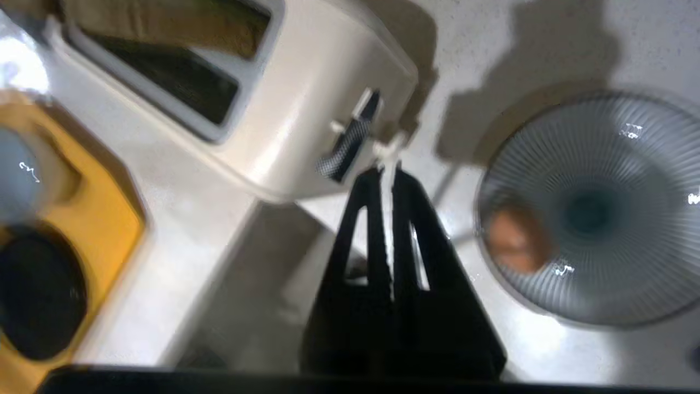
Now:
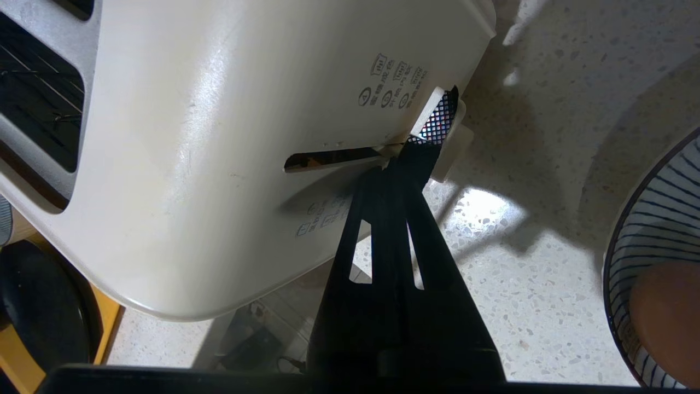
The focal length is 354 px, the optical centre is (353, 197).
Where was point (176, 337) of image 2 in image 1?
[180, 304]
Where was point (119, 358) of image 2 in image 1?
[117, 333]
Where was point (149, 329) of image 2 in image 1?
[154, 301]
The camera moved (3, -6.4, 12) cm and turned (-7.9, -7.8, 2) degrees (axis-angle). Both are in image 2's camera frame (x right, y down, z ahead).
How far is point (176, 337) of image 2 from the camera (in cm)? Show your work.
Match in image 1: (180, 304)
Lens distortion: small
With the camera's turn undone = (180, 304) rotated by (7.9, 7.8, -2) degrees = (243, 253)
Parallax in y = 253 - 337 = -84 px
Pixels from centre = 253 - 197 = 56 px
Depth = (focal length * move down - pixels from centre * move ahead) / parallax = (354 * (-6.4) - 56 * 12) / (-84) = (-2265.6 - 672) / (-84) = -2937.6 / (-84) = 35.0 cm
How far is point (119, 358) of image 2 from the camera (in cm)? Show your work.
Match in image 1: (117, 333)
Lens distortion: small
With the camera's turn undone = (117, 333) rotated by (7.9, 7.8, -2) degrees = (192, 278)
Parallax in y = 278 - 358 = -80 px
Pixels from centre = 278 - 197 = 81 px
Depth = (focal length * move down - pixels from centre * move ahead) / parallax = (354 * (-6.4) - 81 * 12) / (-80) = (-2265.6 - 972) / (-80) = -3237.6 / (-80) = 40.5 cm
